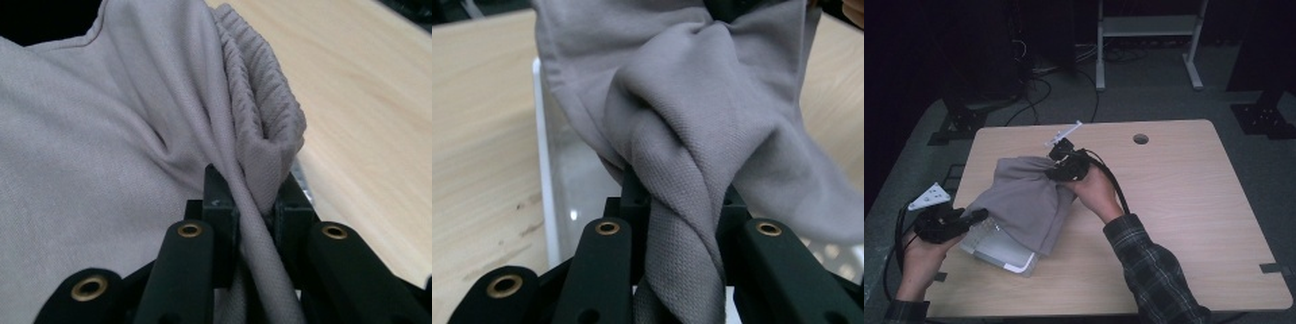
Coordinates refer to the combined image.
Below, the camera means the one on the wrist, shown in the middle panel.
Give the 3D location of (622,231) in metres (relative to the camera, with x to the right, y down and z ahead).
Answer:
(-0.006, 0.017, 0.071)

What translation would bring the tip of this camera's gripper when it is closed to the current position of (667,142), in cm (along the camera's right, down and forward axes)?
(-0.3, -1.2, -3.4)

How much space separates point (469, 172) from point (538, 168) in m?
0.06

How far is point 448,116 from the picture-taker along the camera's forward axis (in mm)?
286

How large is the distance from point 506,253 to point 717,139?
0.644ft

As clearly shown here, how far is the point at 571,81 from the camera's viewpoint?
14.4 cm

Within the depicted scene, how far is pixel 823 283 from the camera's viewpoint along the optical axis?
2.18 inches

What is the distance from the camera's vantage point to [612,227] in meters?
0.07

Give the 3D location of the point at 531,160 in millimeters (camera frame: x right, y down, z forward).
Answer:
(-108, -2, 268)

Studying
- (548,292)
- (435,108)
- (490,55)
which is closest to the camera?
(548,292)

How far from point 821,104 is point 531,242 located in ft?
1.29

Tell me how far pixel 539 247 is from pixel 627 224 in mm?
171

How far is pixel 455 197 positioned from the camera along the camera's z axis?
0.23 metres

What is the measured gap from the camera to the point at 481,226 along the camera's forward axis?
0.22 meters

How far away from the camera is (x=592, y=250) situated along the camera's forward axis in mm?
64

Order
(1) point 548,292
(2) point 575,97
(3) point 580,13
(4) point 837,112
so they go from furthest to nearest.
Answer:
(4) point 837,112 > (3) point 580,13 > (2) point 575,97 > (1) point 548,292

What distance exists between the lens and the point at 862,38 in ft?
1.82

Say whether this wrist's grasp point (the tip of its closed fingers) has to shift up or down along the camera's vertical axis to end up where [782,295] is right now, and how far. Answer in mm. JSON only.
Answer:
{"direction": "down", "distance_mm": 18}

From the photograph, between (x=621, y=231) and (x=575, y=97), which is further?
(x=575, y=97)

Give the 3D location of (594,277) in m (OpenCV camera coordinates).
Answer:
(-0.010, 0.022, 0.057)

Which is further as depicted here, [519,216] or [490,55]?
[490,55]

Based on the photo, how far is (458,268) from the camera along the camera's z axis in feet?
0.66

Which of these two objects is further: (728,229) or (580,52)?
(580,52)

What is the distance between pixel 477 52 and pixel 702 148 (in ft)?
1.27

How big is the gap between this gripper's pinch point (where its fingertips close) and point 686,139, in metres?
0.04

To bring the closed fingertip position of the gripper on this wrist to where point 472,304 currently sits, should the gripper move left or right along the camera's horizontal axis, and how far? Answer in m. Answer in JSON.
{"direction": "left", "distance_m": 0.041}

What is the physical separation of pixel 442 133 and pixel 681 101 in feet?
0.92
